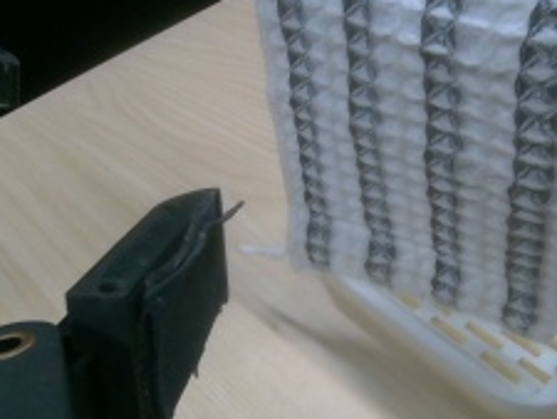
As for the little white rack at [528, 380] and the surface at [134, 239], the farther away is the little white rack at [528, 380].
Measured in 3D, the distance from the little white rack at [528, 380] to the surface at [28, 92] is 44 inches.
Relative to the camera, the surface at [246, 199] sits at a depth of 16 inches.
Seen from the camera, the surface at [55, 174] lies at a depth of 19 inches.
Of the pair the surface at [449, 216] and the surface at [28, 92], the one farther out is the surface at [28, 92].
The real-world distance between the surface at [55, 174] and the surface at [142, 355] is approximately 17 inches.
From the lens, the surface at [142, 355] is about 3 inches away.
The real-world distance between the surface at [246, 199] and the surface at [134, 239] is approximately 12 inches.
